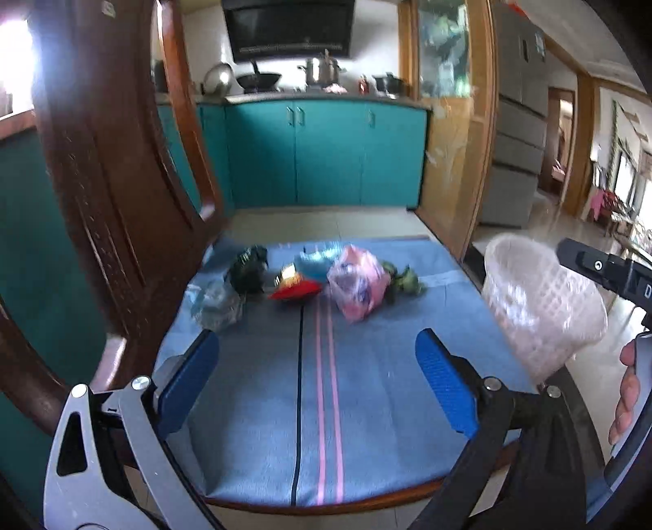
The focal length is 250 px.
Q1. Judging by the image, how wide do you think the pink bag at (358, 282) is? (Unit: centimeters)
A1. About 6.9 centimeters, judging by the image.

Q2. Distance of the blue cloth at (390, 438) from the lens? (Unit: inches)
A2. The depth is 6.7 inches.

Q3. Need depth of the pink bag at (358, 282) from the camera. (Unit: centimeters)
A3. About 28.9 centimeters from the camera.

